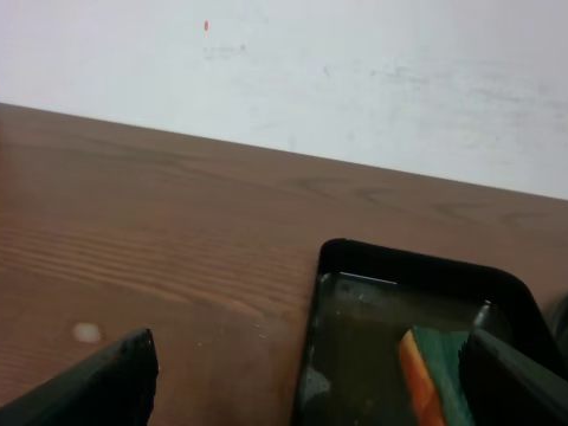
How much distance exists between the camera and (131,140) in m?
0.58

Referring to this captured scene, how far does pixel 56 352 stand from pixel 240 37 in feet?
1.43

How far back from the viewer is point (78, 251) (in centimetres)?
36.1

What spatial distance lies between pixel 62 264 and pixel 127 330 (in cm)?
10.1

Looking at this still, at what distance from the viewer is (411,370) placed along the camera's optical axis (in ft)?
0.88

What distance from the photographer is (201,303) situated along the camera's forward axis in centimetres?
32.2

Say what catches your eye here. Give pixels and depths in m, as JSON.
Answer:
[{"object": "orange-and-green sponge", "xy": [431, 373], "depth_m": 0.252}]

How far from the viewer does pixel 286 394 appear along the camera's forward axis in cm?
26.0

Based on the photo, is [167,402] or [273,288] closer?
[167,402]

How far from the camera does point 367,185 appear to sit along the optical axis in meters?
0.54

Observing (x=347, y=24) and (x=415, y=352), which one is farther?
(x=347, y=24)

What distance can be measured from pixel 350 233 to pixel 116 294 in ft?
0.80

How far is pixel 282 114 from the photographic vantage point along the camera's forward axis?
1.892ft

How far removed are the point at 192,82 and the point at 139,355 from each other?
54.4cm

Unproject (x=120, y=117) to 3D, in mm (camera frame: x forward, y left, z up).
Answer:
(627, 259, 151)

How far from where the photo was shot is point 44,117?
2.010 ft

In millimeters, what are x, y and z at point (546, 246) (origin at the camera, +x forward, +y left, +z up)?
(455, -327, -42)

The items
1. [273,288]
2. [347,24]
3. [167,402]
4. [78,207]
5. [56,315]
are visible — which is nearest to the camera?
[167,402]
